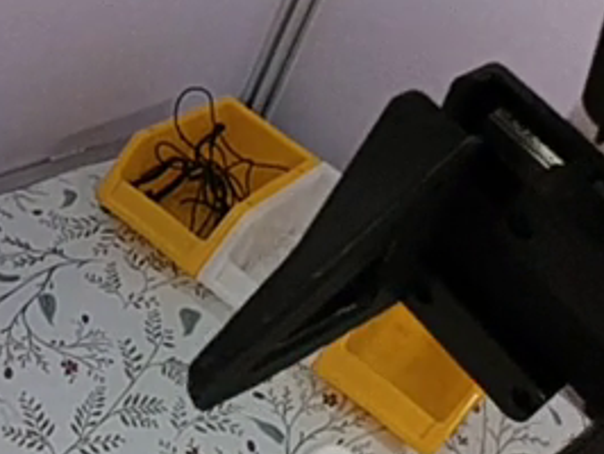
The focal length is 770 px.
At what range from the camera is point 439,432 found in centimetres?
58.2

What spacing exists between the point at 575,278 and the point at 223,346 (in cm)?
7.7

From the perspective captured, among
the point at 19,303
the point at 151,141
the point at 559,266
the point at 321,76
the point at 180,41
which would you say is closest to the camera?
the point at 559,266

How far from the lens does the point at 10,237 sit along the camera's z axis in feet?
2.039

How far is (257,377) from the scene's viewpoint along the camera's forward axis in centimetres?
16.6

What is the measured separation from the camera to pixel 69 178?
70.9cm

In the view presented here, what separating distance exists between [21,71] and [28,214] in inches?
4.92

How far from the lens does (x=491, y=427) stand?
2.208 feet

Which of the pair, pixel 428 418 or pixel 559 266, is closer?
pixel 559 266

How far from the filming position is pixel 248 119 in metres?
0.755

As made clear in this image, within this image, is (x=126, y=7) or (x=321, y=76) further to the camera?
(x=321, y=76)

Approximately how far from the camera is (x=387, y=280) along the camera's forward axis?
18.9cm

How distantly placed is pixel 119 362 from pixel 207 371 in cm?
44.7

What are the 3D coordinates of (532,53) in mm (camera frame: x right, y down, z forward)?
(228, -176, 738)

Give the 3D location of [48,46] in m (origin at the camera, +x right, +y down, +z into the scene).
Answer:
(-0.220, -0.160, 0.642)

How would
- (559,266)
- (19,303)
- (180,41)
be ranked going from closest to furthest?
(559,266), (19,303), (180,41)

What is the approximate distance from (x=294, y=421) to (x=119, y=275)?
0.191 metres

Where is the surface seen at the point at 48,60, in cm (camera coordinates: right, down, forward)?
(-22.3, -14.9, 65.1)

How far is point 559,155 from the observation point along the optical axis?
0.173 metres

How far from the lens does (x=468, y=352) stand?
0.652ft

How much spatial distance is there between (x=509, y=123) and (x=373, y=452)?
1.547 ft

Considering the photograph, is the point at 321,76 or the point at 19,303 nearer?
the point at 19,303

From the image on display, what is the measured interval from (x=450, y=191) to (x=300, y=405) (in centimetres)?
46.0
